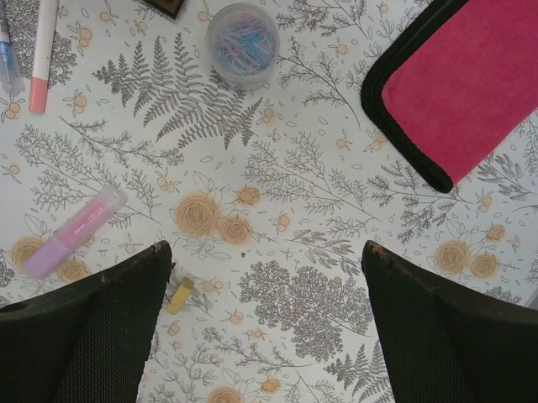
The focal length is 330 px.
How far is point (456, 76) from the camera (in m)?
0.32
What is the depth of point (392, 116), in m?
0.32
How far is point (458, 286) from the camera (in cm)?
9.4
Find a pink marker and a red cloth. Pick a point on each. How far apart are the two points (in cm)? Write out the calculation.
Pink marker: pixel (102, 207), depth ≈ 31.4 cm
Red cloth: pixel (466, 88), depth ≈ 32.6 cm
Difference in the image plane ≈ 37.6 cm
Depth difference = 32.6 − 31.4 = 1.2 cm
Straight-line distance = √(difference in the image plane² + depth difference²) = √(37.6² + 1.2²) = 37.6 cm
